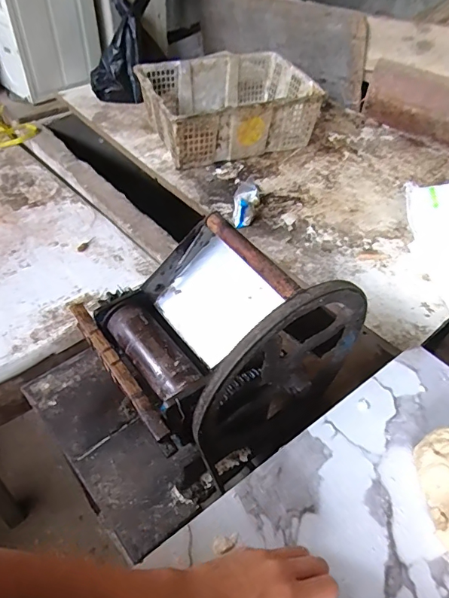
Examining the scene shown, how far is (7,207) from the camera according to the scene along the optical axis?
114.5 cm

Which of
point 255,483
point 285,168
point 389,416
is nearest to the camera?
point 255,483

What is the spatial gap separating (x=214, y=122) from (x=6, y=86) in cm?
85.5

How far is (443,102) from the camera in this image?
4.400 feet

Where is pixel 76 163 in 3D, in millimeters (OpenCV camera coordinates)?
(-436, -398, 1291)

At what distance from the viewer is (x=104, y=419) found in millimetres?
717

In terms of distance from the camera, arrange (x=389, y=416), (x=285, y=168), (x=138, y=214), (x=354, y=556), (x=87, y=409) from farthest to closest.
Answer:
(x=285, y=168) → (x=138, y=214) → (x=87, y=409) → (x=389, y=416) → (x=354, y=556)

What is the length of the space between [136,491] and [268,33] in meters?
1.680

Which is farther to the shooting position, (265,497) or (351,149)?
(351,149)

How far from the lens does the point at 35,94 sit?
150.4cm

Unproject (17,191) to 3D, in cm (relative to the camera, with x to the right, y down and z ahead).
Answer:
(-56.2, -29.2, 119.4)

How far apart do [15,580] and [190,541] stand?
0.157m

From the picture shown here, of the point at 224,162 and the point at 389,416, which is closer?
the point at 389,416

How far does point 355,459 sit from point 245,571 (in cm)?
17.9

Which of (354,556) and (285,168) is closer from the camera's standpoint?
(354,556)

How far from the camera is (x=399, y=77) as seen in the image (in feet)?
4.556

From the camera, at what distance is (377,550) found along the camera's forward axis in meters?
0.396

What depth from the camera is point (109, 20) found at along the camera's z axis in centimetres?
152.6

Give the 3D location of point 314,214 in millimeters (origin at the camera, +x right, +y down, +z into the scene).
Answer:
(229, -215, 1115)

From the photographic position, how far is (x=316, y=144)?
136.1 centimetres

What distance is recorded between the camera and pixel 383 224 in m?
1.096

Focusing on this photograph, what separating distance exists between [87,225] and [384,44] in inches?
43.25

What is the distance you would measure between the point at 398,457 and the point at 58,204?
1023 mm
